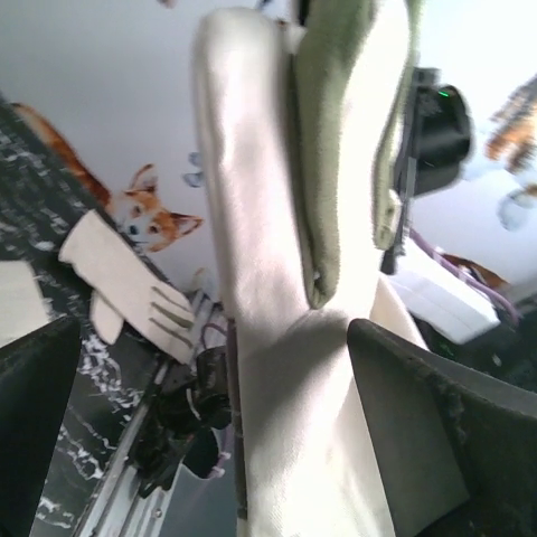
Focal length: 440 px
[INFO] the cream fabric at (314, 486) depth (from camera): 150 mm
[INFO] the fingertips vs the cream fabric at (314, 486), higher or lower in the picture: higher
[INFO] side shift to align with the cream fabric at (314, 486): right by 36 mm
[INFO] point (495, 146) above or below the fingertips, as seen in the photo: above
